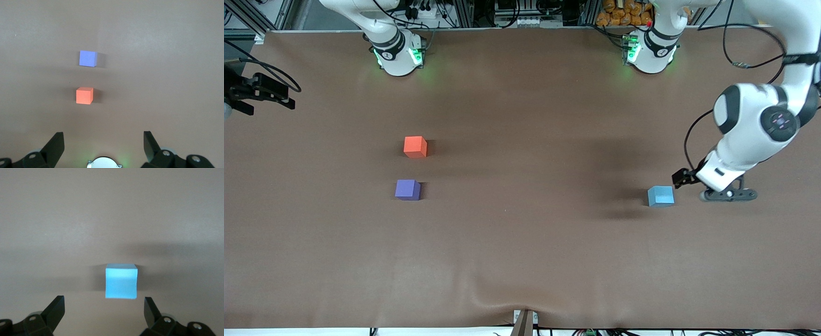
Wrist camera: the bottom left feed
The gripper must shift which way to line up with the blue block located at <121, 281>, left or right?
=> right
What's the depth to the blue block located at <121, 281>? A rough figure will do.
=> 254 millimetres
